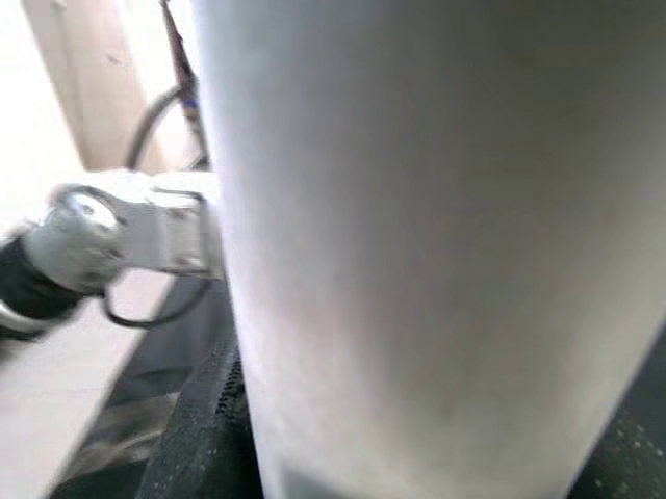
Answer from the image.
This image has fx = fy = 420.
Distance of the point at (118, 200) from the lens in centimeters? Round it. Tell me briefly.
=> Estimated at 23cm.
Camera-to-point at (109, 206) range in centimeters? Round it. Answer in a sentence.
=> The depth is 23cm.
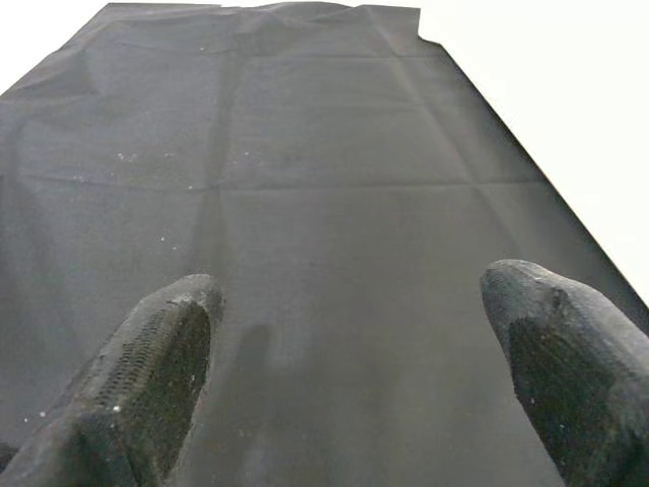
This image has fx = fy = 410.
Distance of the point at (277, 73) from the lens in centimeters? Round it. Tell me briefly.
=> Estimated at 41cm.
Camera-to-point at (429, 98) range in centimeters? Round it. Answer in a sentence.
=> The depth is 39cm.
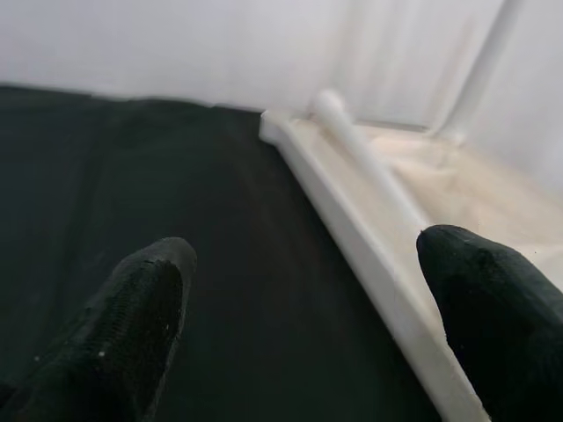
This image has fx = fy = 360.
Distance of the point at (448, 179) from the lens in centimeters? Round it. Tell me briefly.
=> Estimated at 43cm.
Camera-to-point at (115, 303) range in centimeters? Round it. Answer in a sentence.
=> The depth is 7cm.
